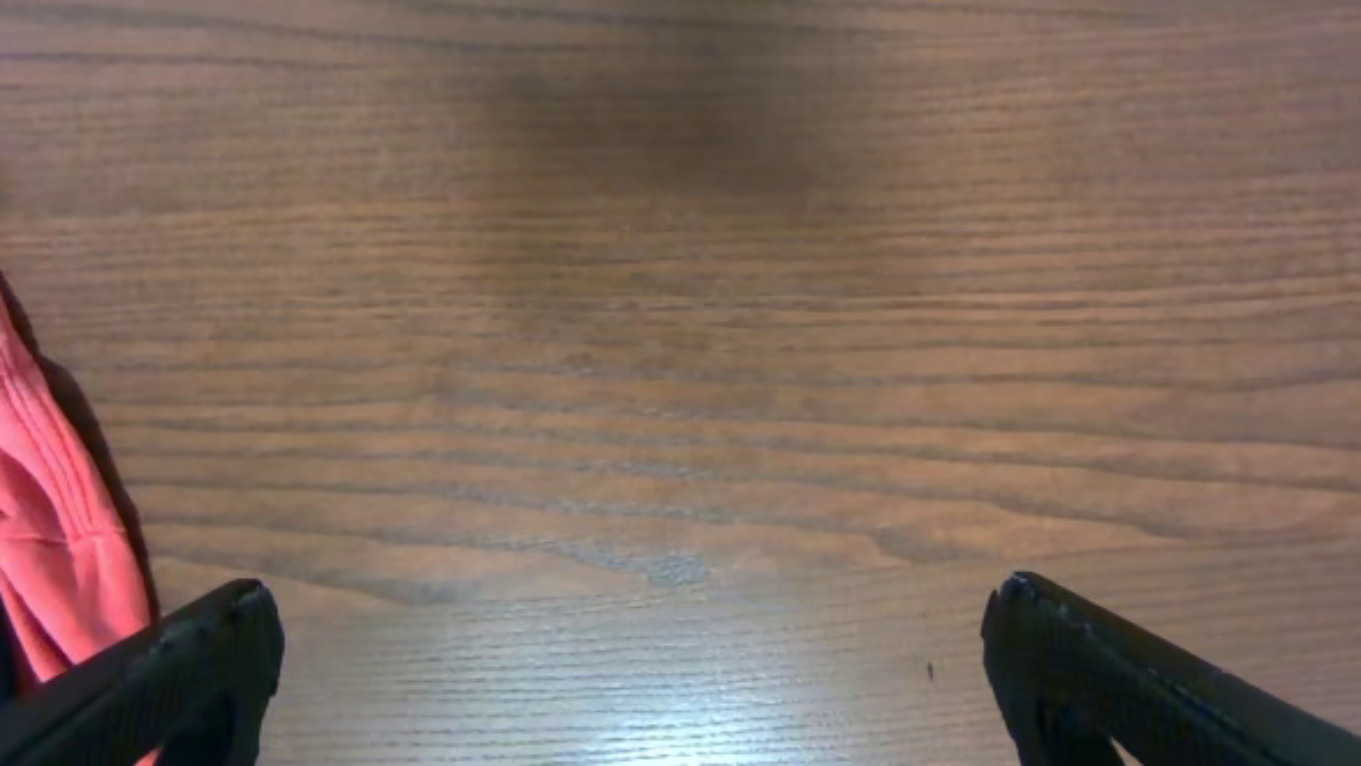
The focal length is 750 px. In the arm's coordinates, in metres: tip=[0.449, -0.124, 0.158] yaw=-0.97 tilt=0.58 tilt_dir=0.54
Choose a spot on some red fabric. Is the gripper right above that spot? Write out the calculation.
Red fabric: at (45, 519)
Spot straight below the gripper: (613, 507)
Gap right in the image ~ -0.185 m
Gap up in the image ~ -0.004 m
Image right, in the arm's axes = (cos(yaw), sin(yaw)) = (cos(-0.97), sin(-0.97)) = (0.565, -0.825)
Image up, in the arm's axes = (-sin(yaw), cos(yaw)) = (0.825, 0.565)
Move = gap right * image right + gap up * image up = -0.185 * (0.565, -0.825) + (-0.004) * (0.825, 0.565) = (-0.108, 0.150) m
Target = tip + move = (0.449, -0.124) + (-0.108, 0.150) = (0.341, 0.026) m
Distance to move = sqrt((-0.108)**2 + 0.150**2) = 0.185 m
Lined up (within 0.02 m)? 0.185 >= 0.02, so no
